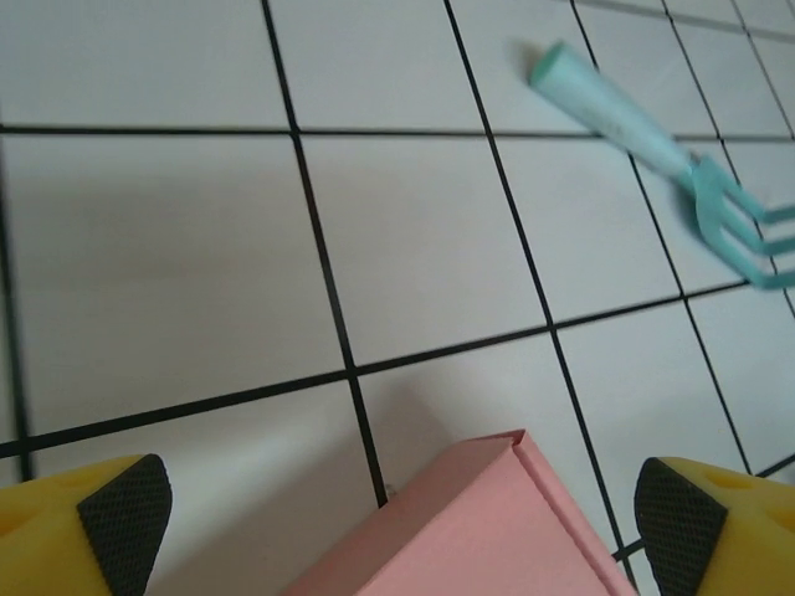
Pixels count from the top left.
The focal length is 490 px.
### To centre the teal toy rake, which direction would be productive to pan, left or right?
right

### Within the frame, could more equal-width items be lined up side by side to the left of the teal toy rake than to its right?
yes

